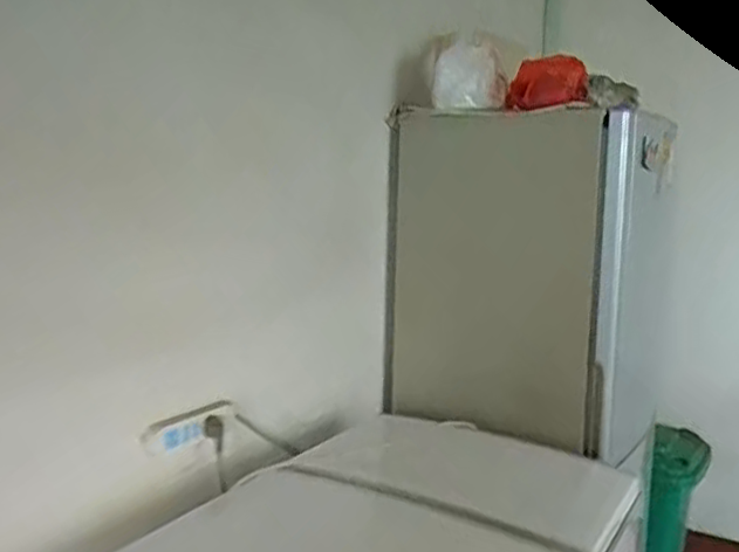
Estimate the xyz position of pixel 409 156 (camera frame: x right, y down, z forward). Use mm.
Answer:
(101, -306, 1921)

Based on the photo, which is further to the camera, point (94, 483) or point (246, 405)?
point (246, 405)

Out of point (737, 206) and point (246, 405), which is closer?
point (246, 405)

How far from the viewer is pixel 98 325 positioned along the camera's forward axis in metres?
1.13

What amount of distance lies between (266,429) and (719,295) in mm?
1653

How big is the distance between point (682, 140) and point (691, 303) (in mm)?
576

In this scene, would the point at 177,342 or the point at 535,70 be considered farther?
the point at 535,70

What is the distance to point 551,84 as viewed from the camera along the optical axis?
1667mm

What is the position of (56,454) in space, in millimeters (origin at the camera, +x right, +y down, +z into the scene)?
(-493, 282, 1195)

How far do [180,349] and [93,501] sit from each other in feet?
0.94

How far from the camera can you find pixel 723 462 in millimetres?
2649

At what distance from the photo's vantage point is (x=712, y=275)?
96.27 inches

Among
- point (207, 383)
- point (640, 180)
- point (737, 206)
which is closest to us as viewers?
point (207, 383)

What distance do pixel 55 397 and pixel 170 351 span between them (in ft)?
0.72

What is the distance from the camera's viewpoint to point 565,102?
167.7 centimetres

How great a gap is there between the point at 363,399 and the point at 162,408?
0.61m

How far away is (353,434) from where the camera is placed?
5.144 ft

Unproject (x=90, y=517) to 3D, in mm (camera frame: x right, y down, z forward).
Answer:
(-465, 403, 1263)

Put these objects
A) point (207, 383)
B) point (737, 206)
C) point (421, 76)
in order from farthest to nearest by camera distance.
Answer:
point (737, 206), point (421, 76), point (207, 383)

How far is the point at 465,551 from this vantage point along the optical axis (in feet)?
4.14

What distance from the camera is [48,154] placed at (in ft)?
2.24

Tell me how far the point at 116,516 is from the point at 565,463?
0.90 m

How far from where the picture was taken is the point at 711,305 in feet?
8.15
